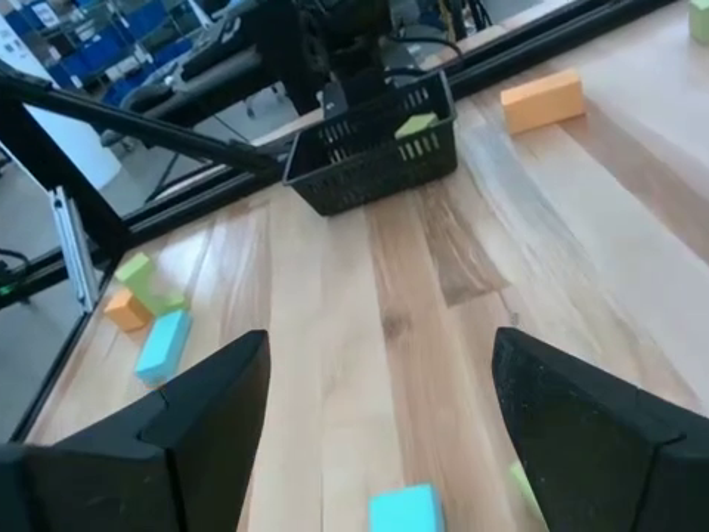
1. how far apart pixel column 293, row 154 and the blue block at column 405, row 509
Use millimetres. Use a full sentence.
A straight line from pixel column 293, row 154 to the blue block at column 405, row 509 would be 337 mm long.
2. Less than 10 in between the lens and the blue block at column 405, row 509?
yes
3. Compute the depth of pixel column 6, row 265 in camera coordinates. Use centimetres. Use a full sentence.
The camera is separated from pixel column 6, row 265 by 65.8 cm.
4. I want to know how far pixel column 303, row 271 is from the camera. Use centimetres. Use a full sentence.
Pixel column 303, row 271 is at a depth of 39.6 cm.
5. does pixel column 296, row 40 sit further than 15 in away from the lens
yes
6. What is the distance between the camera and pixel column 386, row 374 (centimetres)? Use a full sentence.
Measured from the camera, pixel column 386, row 374 is 27.9 cm away.
